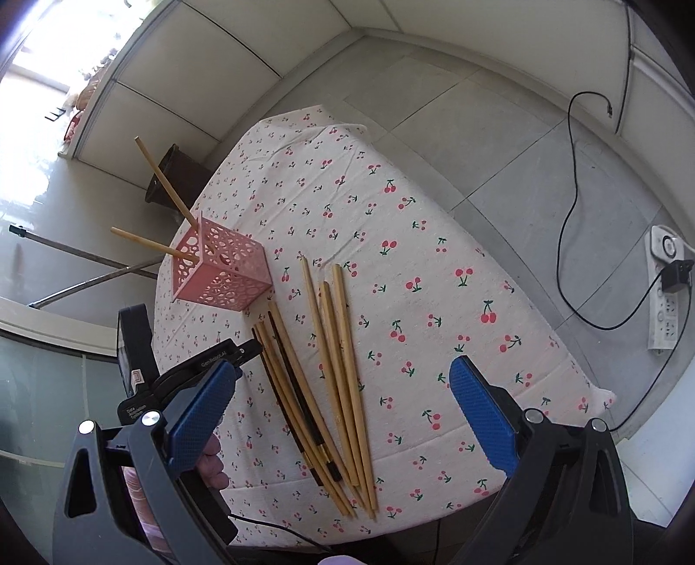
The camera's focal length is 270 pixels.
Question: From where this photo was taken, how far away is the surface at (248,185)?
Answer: Approx. 39.0 cm.

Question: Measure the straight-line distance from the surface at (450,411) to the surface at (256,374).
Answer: Approx. 22.1 cm.

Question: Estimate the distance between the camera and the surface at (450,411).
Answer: Approx. 17.8 cm.

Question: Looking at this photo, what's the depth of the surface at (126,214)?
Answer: Approx. 81.5 cm.

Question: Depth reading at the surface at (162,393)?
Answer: Approx. 15.4 cm.

